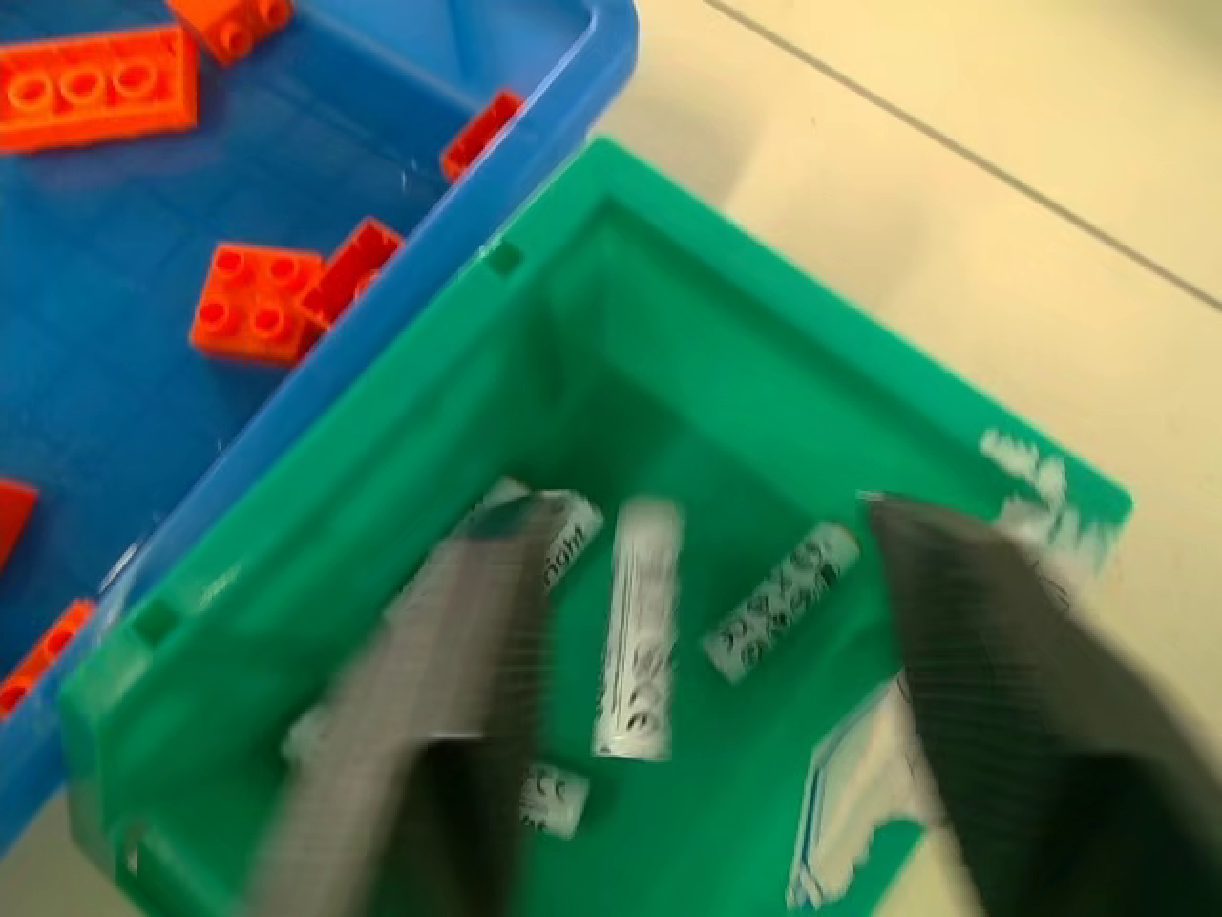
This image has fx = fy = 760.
Prompt: Estimate the batteries's real width, not how big it looks in the image. Tell me briefly.
Response: I'd put it at 16 millimetres.

